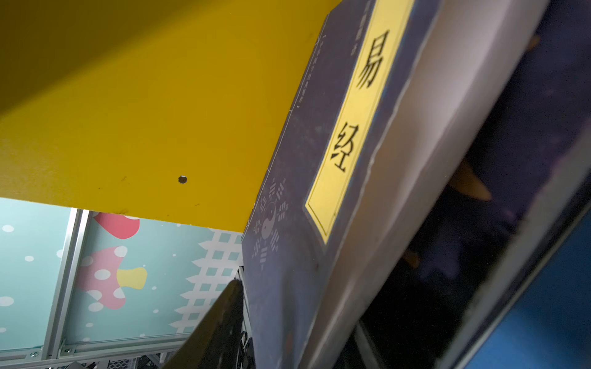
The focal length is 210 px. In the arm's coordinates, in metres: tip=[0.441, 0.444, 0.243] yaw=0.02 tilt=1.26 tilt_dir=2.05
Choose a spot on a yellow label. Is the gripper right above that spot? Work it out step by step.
Yellow label: pixel (391, 14)
Where the gripper would land: (288, 294)
Gap right in the image ≈ 0.081 m
Gap up in the image ≈ 0.079 m
Image right, in the arm's axes = (cos(yaw), sin(yaw)) = (cos(0.02), sin(0.02)) = (1.000, 0.020)
Image up, in the arm's axes = (-sin(yaw), cos(yaw)) = (-0.020, 1.000)
Move = gap right × image right + gap up × image up = 0.081 × (1.000, 0.020) + 0.079 × (-0.020, 1.000) = (0.079, 0.081) m
New position = tip + move = (0.441, 0.444) + (0.079, 0.081) = (0.520, 0.525) m
Distance to move = √(0.079² + 0.081²) = 0.113 m
Lined up (within 0.02 m)? 0.113 ≥ 0.02, so no
